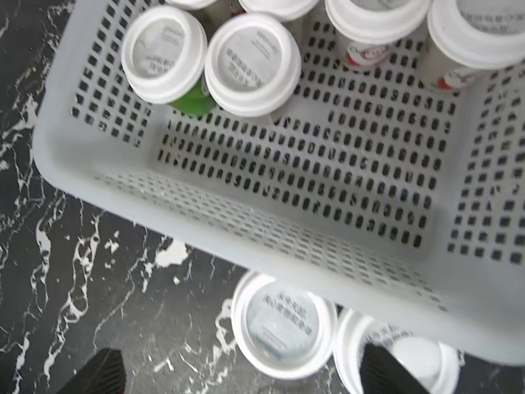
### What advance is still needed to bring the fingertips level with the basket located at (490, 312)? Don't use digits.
Seven centimetres.

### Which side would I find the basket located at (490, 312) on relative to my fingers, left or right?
Right.

